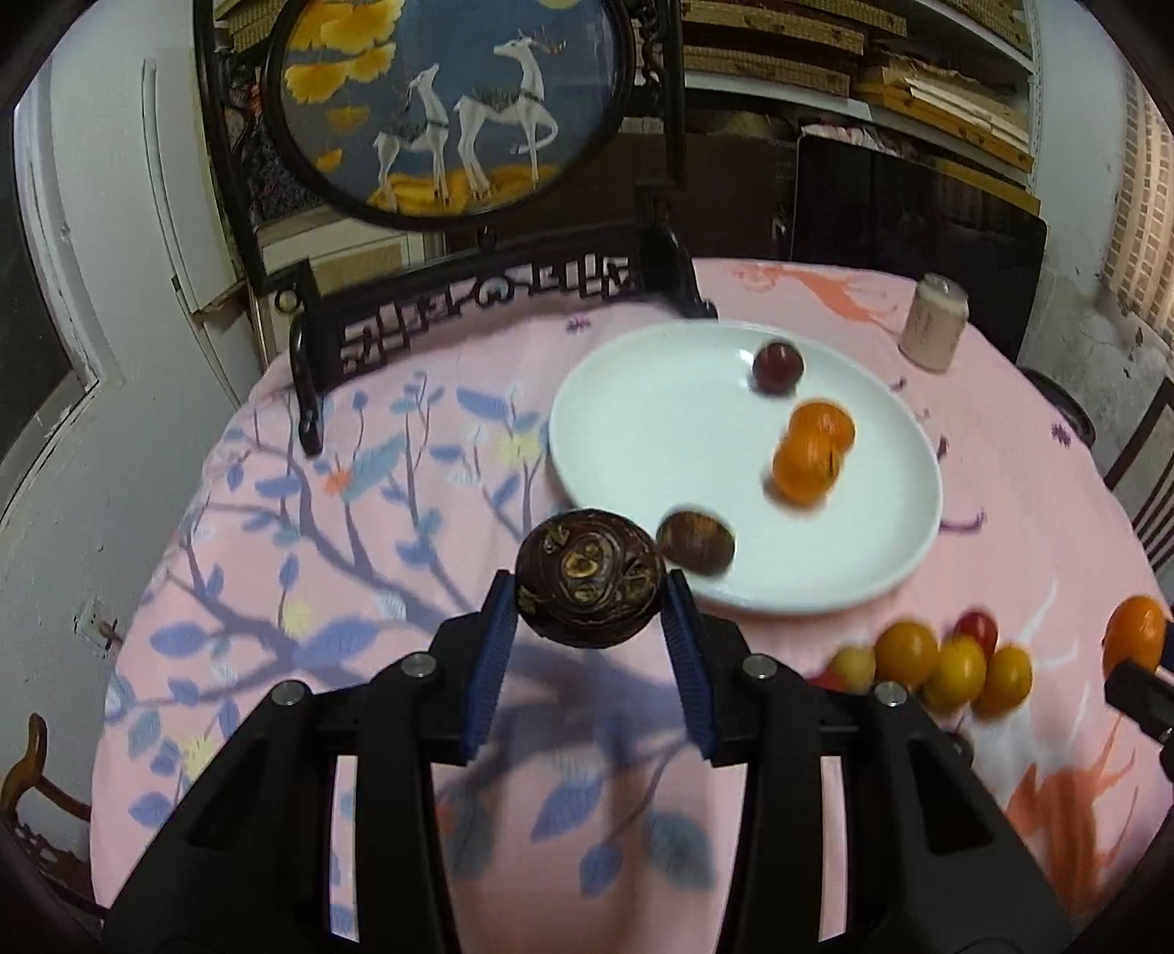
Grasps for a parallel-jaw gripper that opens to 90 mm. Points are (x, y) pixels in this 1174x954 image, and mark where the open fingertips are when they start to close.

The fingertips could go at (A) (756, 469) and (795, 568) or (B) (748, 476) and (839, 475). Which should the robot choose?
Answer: B

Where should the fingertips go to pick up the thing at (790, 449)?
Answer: [[754, 464], [844, 504]]

